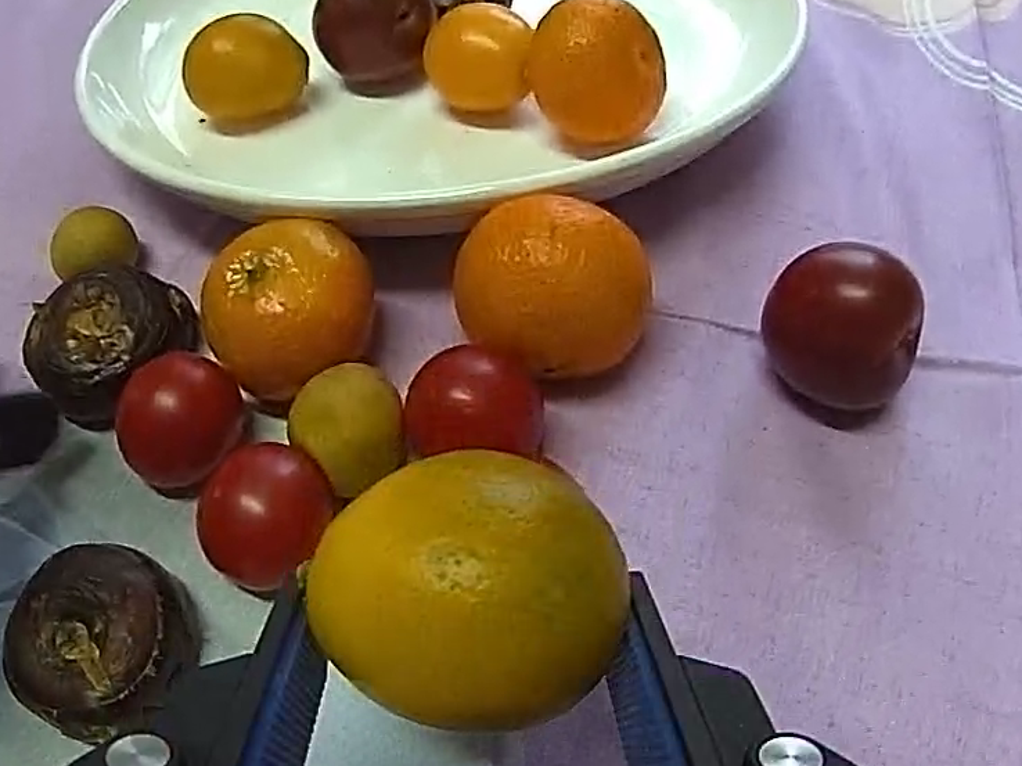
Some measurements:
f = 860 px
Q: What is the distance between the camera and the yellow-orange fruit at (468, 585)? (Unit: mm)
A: That's 98 mm.
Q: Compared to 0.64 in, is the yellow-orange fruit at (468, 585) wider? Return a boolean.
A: True
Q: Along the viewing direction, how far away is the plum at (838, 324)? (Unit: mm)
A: Depth: 175 mm.
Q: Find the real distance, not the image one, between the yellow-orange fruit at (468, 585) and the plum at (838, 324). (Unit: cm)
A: roughly 11.8 cm
